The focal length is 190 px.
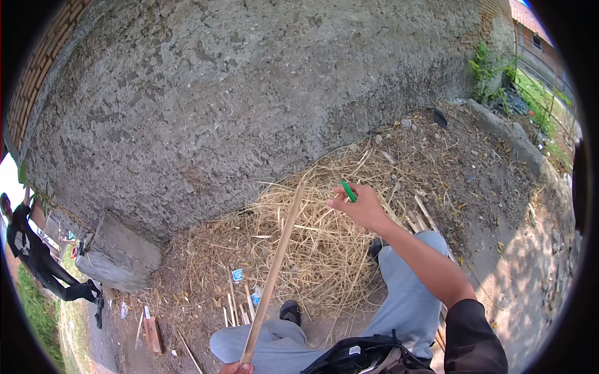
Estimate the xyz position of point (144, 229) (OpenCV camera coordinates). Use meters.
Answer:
(-1.017, 0.290, 1.009)

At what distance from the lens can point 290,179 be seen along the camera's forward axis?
115.5 cm

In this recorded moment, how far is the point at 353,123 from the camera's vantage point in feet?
3.562

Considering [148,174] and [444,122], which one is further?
[444,122]

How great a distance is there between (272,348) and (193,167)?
87.3 centimetres

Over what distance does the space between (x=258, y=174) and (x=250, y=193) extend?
0.466 ft

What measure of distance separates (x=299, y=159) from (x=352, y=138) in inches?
14.66

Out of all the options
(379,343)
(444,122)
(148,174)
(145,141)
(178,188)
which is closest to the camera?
(379,343)

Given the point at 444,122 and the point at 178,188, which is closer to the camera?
the point at 178,188

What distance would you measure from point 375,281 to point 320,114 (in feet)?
2.870

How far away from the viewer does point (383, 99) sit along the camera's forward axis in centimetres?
103.4

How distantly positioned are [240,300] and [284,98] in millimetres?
1054

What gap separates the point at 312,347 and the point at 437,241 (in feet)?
2.269

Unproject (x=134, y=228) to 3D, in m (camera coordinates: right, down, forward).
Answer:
(-1.067, 0.280, 0.945)

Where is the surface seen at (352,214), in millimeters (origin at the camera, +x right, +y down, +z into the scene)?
(119, 54, 372)

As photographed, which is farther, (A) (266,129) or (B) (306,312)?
(A) (266,129)

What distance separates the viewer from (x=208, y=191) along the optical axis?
1034mm

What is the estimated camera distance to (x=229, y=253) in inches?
40.07

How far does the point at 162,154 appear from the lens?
30.59 inches

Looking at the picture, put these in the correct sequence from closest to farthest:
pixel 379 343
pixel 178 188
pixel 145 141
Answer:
1. pixel 379 343
2. pixel 145 141
3. pixel 178 188

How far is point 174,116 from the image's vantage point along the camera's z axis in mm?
691

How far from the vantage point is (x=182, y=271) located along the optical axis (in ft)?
3.274

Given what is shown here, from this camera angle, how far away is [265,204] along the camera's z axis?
995 mm
